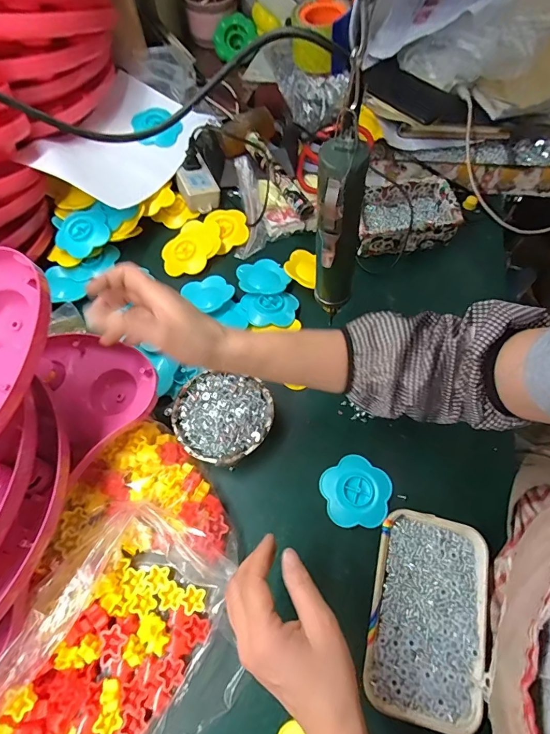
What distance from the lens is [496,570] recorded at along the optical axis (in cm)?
41.0

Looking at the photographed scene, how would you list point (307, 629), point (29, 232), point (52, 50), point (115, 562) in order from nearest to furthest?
point (307, 629) → point (115, 562) → point (52, 50) → point (29, 232)

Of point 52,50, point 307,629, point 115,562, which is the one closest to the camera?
point 307,629

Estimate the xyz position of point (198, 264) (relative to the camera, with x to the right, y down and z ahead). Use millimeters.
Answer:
(-116, -153, 600)

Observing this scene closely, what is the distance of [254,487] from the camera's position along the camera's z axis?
46.4 cm

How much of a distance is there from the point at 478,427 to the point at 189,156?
1.898 feet

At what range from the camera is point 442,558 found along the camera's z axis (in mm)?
410

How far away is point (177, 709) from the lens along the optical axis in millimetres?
360

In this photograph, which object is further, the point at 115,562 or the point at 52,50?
the point at 52,50

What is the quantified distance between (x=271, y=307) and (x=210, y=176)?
269 mm

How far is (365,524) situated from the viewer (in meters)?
0.439

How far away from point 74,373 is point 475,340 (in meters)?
0.435

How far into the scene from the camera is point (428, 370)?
35.8 centimetres

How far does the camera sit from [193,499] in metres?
0.439

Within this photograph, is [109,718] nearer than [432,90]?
Yes

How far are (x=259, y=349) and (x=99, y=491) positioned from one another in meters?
0.240

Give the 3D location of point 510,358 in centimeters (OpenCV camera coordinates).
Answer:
(20.0, -0.7, 34.0)

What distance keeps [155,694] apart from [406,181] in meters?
0.719

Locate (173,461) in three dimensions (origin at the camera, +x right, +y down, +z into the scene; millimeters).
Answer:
(-114, 107, 445)

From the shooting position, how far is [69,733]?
367 mm

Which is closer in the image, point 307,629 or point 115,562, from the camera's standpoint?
point 307,629

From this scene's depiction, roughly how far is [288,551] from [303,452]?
16.2 centimetres

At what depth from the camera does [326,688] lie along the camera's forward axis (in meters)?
0.275
